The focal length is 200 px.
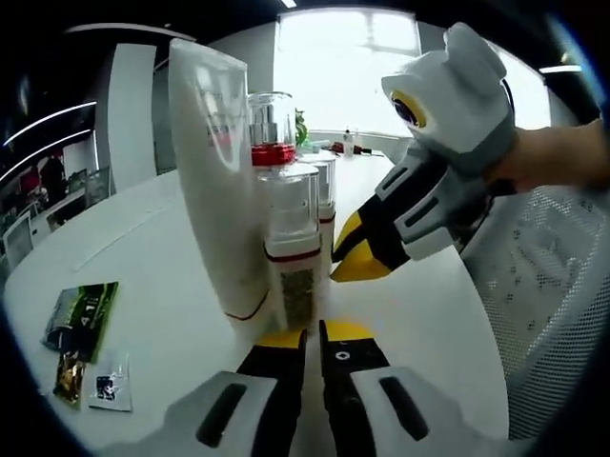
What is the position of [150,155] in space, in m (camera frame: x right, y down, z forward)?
(-2.217, -1.018, 2.026)

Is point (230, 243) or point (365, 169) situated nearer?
point (230, 243)

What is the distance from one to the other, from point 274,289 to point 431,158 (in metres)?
0.142

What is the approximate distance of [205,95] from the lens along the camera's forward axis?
0.062 meters

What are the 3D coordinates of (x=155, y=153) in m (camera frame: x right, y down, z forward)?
(-2.665, -1.303, 2.578)

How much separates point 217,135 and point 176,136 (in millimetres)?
19

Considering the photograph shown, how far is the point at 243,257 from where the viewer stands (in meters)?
0.104

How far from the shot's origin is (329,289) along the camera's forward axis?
0.188 metres

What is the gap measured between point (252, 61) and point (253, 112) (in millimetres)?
2839

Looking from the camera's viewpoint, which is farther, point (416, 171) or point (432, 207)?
point (416, 171)

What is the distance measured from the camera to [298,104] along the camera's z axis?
6.873 ft

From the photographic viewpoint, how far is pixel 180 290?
173mm

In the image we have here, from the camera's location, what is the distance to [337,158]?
990 millimetres

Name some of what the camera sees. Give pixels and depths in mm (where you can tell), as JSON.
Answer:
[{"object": "white mesh chair", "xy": [543, 286]}, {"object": "white table", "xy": [152, 276], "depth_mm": 186}, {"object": "tall white tube", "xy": [219, 181], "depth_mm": 80}, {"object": "green packet", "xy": [81, 314]}]

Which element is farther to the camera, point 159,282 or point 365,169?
point 365,169

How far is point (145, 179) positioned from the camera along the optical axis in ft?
6.706

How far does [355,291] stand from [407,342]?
0.072 m

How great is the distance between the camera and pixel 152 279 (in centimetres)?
18.1
